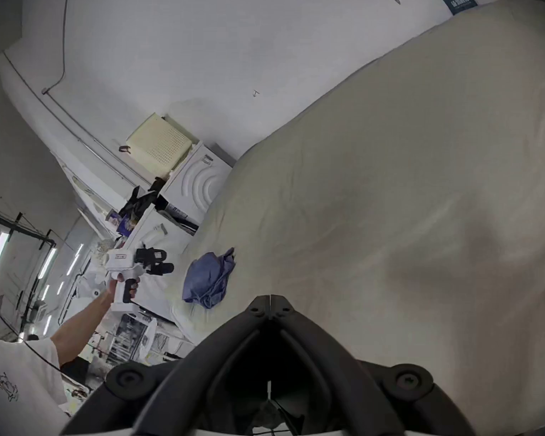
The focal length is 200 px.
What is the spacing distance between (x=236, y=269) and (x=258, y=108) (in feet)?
3.562

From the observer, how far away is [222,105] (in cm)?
124.5

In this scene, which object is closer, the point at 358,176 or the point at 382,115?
the point at 358,176

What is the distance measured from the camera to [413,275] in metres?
0.183

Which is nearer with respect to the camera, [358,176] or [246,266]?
[358,176]

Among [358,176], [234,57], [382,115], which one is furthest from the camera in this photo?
[234,57]

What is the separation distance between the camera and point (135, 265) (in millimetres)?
502

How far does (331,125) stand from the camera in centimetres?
57.9

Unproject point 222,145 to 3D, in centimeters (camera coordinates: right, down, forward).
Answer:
(-41.7, -60.3, 157.6)

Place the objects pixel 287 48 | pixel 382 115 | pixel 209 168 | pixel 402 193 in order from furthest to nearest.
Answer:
1. pixel 209 168
2. pixel 287 48
3. pixel 382 115
4. pixel 402 193

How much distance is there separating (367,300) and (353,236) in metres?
0.102

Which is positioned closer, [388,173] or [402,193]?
[402,193]

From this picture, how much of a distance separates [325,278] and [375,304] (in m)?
0.091

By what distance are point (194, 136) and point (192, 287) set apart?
1.450m

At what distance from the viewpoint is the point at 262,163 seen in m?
0.919

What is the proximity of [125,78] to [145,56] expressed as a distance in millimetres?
414

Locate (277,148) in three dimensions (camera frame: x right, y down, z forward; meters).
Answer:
(0.022, -0.324, 0.904)

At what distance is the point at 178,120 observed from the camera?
148.2cm

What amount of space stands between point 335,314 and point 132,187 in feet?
7.304

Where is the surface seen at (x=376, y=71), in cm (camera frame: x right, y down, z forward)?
(40.8, -56.7, 58.4)

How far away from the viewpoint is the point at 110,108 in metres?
1.559

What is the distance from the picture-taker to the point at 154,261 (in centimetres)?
53.2

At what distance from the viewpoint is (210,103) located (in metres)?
1.253
